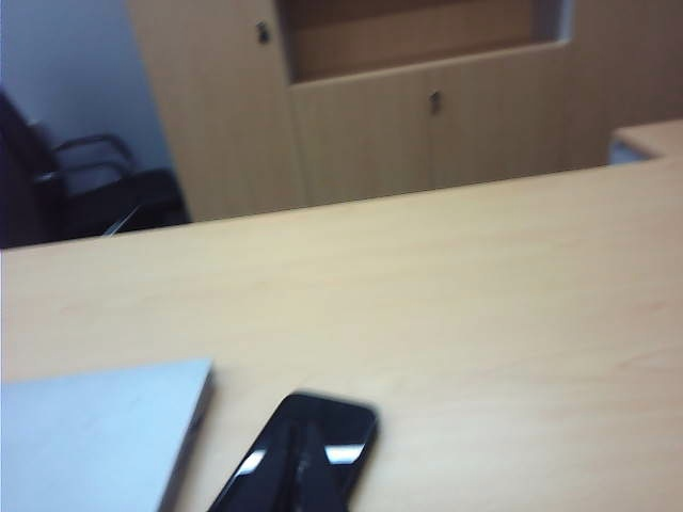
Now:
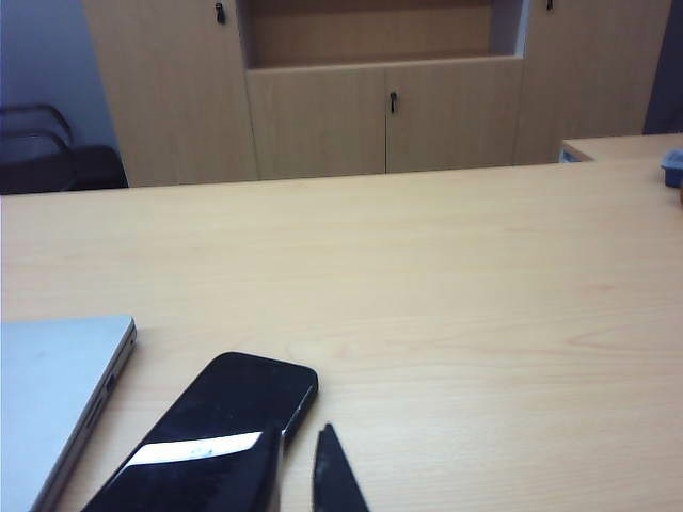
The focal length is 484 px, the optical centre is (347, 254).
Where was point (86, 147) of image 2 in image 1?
[147, 172]
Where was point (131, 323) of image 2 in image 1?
[208, 368]
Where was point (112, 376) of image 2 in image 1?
[196, 419]
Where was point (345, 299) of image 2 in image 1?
[399, 330]
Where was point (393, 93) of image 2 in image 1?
[434, 94]
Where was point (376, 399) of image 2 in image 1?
[435, 435]
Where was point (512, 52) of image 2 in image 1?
[557, 38]
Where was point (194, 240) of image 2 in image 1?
[256, 275]
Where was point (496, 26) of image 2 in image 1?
[538, 12]
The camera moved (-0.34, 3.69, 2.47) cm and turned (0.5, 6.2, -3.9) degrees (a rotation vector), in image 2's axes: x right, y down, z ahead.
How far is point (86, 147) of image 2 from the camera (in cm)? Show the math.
In image 1: (147, 172)
Lens distortion: small
Corrected for the turn = (147, 172) rotated by (-0.5, -6.2, 3.9) degrees = (89, 156)
Shift in y = 156 - 147 = 9 px, too small to triangulate
Estimated depth ≈ 225.2 cm
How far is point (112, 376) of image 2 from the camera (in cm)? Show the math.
In image 1: (196, 419)
Lens distortion: small
Corrected for the turn = (196, 419) rotated by (-0.5, -6.2, 3.9) degrees = (124, 418)
Shift in y = 418 - 376 = 42 px
Pixels from centre = 418 - 254 = 164 px
Depth = (focal length · move down - pixels from centre · move ahead) / shift = (484 · 3.69 - 164 · 2.47) / 42 = (1785.96 - 405.08) / 42 = 1380.88 / 42 = 32.9 cm
